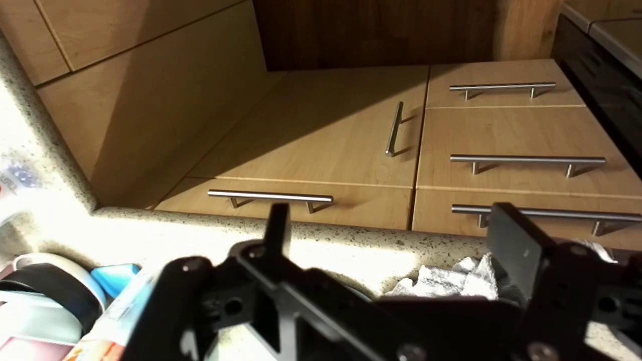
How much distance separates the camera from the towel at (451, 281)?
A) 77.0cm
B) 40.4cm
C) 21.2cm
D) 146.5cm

B

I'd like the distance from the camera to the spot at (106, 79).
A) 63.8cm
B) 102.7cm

A

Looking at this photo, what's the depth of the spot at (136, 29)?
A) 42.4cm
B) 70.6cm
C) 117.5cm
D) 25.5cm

B

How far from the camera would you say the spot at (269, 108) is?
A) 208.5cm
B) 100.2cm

B

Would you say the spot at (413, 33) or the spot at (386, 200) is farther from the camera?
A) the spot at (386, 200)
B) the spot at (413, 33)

B

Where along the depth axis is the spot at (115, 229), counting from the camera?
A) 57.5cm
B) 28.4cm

A

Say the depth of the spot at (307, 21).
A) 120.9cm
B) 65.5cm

A

